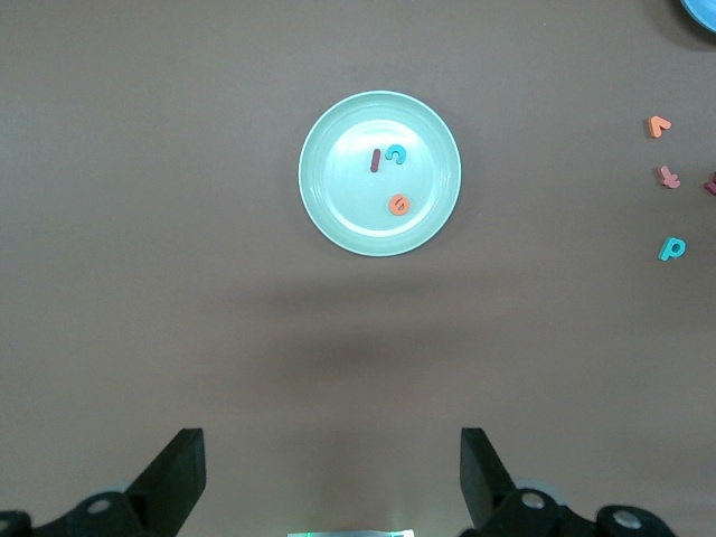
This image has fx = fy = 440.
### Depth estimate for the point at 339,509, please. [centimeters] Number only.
65.4

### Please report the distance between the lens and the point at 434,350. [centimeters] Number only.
59.8

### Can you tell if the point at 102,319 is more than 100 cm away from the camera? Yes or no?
No

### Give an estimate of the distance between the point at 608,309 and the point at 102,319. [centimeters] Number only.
69.2

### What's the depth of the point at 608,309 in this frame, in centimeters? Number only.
58.2

